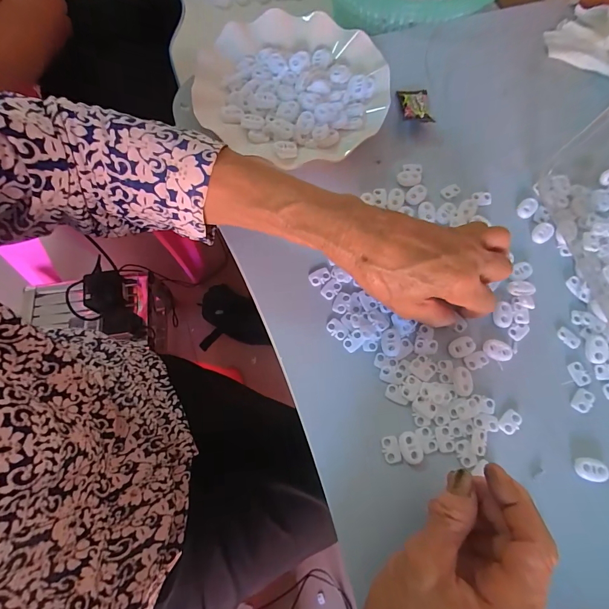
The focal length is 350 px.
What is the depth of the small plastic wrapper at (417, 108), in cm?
34.6
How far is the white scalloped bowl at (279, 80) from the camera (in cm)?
34.3
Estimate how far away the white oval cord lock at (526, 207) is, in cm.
32.1
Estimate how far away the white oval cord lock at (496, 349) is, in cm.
27.9
